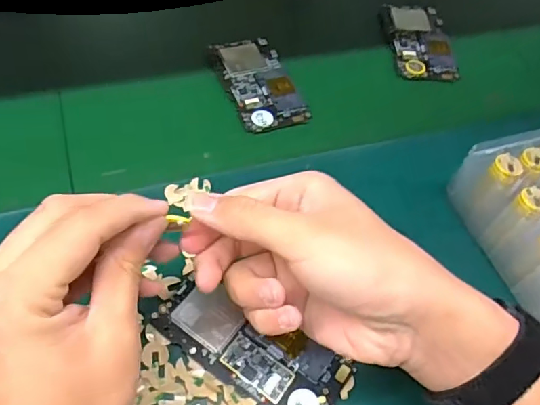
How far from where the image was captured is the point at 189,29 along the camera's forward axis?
0.809 metres

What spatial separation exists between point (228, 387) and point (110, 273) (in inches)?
4.93

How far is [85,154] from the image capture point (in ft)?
1.419

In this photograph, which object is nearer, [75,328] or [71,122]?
[75,328]

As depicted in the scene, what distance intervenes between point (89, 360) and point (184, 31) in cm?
69.2

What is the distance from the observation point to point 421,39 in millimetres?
563

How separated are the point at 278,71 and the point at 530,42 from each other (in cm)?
31.0

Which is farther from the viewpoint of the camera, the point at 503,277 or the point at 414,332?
the point at 503,277

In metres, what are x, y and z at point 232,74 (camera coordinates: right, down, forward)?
(-0.037, -0.125, 0.500)

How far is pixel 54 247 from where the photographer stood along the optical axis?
208mm

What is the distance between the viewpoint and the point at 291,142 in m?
0.464

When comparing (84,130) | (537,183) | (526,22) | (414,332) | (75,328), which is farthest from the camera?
(526,22)

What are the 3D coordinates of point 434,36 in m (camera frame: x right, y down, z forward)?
(0.179, -0.181, 0.566)

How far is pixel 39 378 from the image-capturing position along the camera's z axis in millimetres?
196

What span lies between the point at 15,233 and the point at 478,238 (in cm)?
32.3

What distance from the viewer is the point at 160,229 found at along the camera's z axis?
10.09 inches

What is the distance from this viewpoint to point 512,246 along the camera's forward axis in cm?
37.3

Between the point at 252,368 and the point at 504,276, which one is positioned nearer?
the point at 252,368

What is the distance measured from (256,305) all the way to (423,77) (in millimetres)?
363

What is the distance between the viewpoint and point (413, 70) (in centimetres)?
53.4

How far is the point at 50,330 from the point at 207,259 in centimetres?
9.6

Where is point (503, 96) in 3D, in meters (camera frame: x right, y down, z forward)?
(0.243, -0.111, 0.545)

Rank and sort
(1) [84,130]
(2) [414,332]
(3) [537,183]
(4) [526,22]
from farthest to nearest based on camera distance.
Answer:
(4) [526,22]
(1) [84,130]
(3) [537,183]
(2) [414,332]
